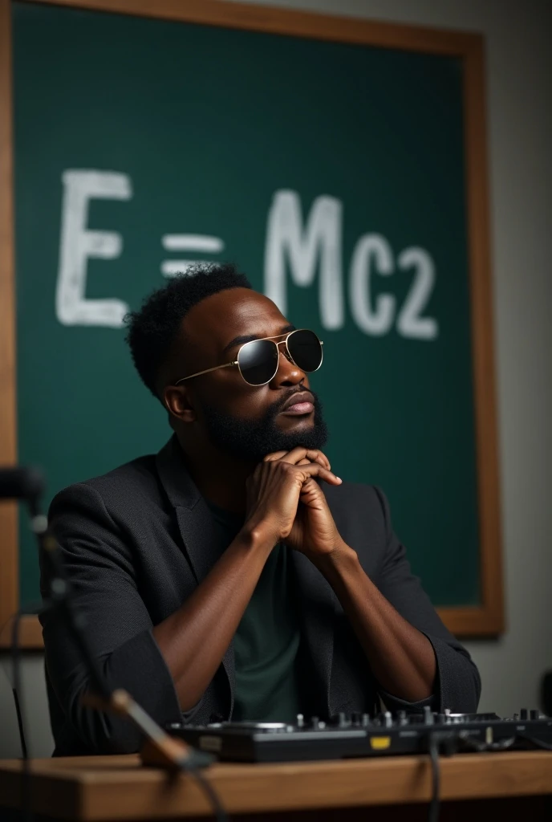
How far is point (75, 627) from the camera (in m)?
2.242
